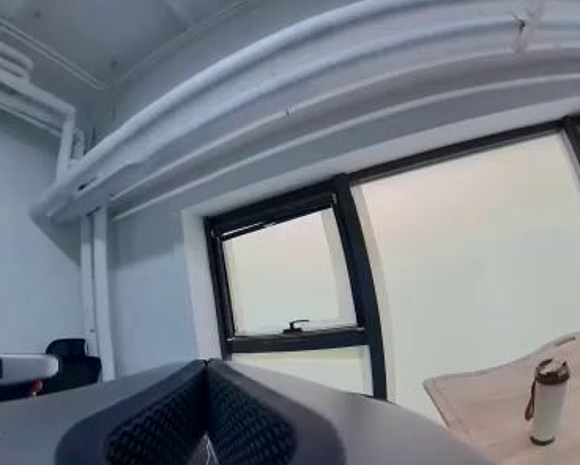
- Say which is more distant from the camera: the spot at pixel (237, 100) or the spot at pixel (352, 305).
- The spot at pixel (352, 305)
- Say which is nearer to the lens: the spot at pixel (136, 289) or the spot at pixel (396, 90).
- The spot at pixel (396, 90)
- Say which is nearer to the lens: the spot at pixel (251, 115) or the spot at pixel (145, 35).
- The spot at pixel (251, 115)
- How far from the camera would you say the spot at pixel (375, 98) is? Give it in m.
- 1.20 metres
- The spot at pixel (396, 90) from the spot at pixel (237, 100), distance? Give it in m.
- 0.81 metres
